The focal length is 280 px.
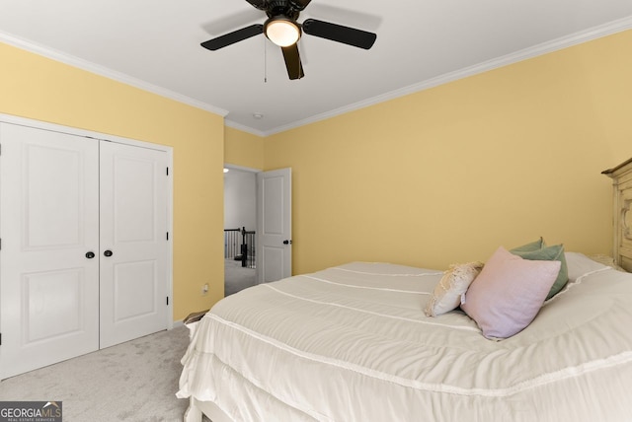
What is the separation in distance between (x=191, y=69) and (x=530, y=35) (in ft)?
9.98

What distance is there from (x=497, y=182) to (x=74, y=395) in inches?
153

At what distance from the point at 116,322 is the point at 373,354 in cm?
295

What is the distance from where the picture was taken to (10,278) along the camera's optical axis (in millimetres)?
2285

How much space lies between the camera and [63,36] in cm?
227

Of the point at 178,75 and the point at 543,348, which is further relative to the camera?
the point at 178,75

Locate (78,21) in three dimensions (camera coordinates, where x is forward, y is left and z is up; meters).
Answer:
(2.10, 1.79, 1.43)

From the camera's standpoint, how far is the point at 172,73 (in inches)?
111

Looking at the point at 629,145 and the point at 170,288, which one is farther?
the point at 170,288

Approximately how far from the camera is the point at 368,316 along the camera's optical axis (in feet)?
4.66

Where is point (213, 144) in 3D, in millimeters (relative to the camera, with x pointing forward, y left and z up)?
(3730, 1370, 894)

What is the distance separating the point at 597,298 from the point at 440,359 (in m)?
0.58

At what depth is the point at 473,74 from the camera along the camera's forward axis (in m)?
2.79

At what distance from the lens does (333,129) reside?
3904 mm

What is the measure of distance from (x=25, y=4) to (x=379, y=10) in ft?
8.10

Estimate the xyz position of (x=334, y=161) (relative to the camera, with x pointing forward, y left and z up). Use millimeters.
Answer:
(3887, -255, 697)

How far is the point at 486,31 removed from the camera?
223cm

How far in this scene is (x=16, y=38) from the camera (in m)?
2.27

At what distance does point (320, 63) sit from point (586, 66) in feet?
7.30

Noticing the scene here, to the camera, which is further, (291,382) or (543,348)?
(291,382)

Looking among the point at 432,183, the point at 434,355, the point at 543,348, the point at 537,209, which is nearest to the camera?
the point at 543,348

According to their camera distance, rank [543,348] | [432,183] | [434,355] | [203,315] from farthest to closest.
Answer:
[432,183] > [203,315] > [434,355] > [543,348]

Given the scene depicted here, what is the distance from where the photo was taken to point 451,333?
118 cm
